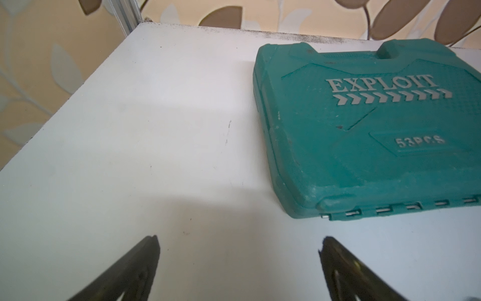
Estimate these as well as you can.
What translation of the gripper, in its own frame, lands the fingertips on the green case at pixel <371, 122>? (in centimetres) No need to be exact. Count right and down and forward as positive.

(+11, -4, +8)

